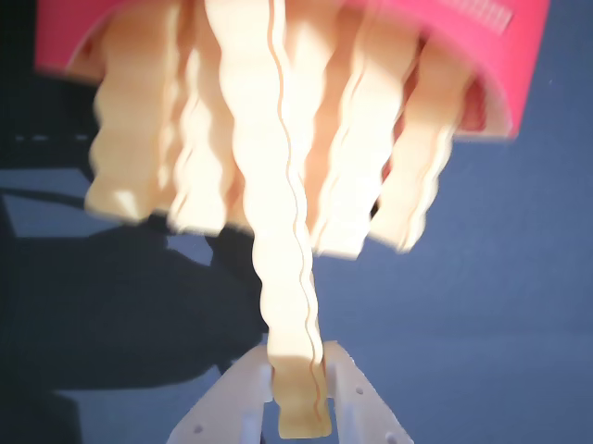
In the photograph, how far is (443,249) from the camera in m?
0.16

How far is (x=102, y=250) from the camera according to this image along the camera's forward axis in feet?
0.50

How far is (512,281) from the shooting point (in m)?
0.16

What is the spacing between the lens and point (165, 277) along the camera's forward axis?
15.6 cm

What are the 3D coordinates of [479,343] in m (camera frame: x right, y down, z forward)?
(0.051, 0.043, 0.166)

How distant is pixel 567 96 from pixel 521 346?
8.9 cm

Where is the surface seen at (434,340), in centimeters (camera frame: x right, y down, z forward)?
(3.4, 4.1, 16.5)

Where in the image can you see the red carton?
(501,57)

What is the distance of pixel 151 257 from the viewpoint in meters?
0.15

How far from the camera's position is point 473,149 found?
15.0cm

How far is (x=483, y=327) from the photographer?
0.540 ft

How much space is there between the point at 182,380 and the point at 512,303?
0.389 feet

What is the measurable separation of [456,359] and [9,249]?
168 mm

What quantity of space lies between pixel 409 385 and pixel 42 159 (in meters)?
0.15

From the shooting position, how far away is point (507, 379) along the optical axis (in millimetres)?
170
